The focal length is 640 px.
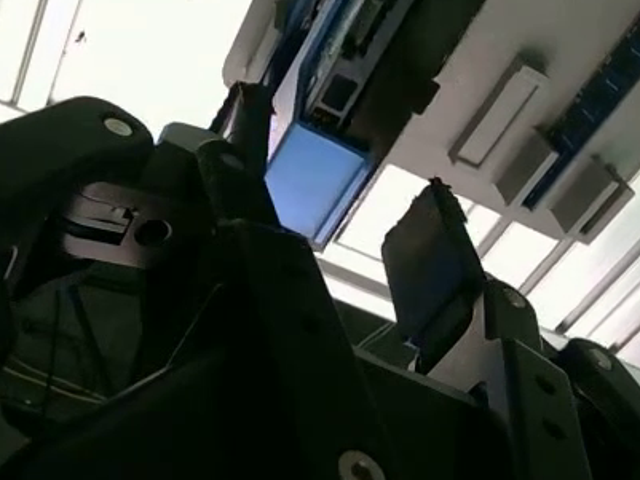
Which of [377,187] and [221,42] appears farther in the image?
[377,187]

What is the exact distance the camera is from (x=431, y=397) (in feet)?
0.30

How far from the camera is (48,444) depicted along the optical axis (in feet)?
0.20

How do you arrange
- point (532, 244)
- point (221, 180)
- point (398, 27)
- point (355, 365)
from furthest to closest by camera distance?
point (532, 244), point (398, 27), point (221, 180), point (355, 365)

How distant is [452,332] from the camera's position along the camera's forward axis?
122mm

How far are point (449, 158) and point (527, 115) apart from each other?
41mm

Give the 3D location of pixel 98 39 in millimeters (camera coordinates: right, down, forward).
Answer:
(-104, -94, 288)

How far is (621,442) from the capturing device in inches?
4.08

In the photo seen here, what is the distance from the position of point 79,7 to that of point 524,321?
0.25 meters

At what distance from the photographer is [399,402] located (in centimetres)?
8.8

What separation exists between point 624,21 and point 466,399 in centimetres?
24.9

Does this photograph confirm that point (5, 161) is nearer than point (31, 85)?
Yes

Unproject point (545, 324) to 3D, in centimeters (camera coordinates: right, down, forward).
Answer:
(13.8, 5.1, 39.6)

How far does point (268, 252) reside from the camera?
3.51 inches

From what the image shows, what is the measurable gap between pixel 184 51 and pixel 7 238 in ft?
0.77

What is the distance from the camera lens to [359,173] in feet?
0.49

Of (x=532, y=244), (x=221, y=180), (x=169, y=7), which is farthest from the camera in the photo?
(x=532, y=244)

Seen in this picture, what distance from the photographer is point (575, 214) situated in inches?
12.53

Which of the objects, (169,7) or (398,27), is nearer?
(398,27)

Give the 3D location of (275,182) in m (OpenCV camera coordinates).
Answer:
(-0.011, -0.014, 0.151)

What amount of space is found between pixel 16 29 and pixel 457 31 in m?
0.23

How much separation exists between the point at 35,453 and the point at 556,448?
62mm

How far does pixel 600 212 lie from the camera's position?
12.36 inches
